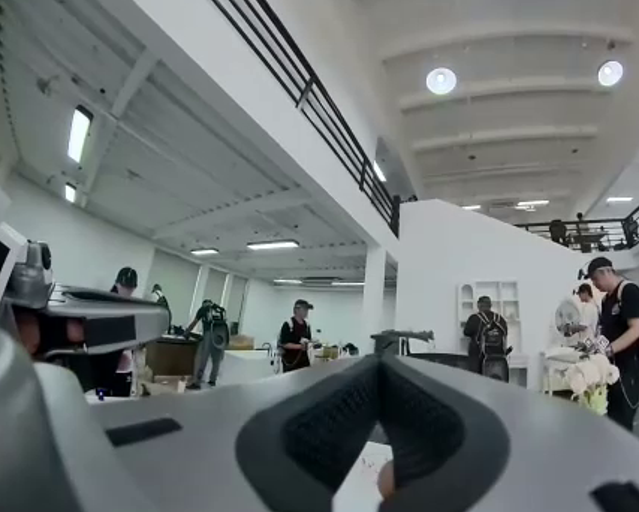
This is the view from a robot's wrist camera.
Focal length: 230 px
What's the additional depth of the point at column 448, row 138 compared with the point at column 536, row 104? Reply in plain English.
Something like 2.12 meters.
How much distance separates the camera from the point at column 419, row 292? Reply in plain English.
3.81 meters or so.
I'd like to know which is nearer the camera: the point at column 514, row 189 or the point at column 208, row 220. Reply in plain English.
The point at column 208, row 220, it seems.
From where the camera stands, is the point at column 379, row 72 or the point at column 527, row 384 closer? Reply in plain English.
The point at column 527, row 384 is in front.
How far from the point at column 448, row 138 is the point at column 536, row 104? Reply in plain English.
Around 2.68 meters.
